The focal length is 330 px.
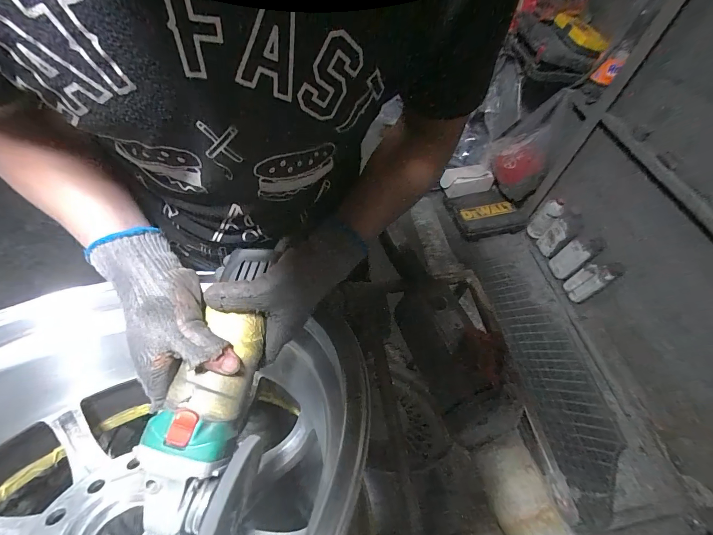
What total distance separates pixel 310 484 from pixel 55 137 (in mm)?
759

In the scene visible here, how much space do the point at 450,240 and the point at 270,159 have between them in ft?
4.240

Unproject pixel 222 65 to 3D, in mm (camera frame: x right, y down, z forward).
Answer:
(-84, -128, 209)

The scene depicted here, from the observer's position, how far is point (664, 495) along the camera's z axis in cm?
101.5

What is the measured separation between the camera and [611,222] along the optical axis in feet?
3.662

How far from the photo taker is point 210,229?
0.358 m

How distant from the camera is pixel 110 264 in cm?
30.4

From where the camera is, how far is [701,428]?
97.2 cm

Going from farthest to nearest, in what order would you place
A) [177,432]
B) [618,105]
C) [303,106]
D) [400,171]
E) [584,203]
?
1. [584,203]
2. [618,105]
3. [400,171]
4. [177,432]
5. [303,106]

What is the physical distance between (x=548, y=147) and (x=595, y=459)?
42.69 inches

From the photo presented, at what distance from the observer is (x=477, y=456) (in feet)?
1.256

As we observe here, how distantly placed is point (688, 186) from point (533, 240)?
1.972 feet

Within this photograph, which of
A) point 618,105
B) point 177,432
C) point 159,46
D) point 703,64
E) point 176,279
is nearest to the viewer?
point 159,46

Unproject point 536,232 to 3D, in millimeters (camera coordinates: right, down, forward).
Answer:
(774, -151, 1404)

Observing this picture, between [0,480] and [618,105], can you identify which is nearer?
[0,480]

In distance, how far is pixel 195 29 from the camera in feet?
0.631

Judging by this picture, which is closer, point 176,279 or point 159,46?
point 159,46

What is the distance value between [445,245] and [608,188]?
1.999 feet

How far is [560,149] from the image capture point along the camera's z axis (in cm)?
121.7

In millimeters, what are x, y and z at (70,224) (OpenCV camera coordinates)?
(-268, -40, 316)

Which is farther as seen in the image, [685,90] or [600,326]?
[600,326]

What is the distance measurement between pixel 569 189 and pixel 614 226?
0.204 meters

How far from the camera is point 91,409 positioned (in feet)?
1.618
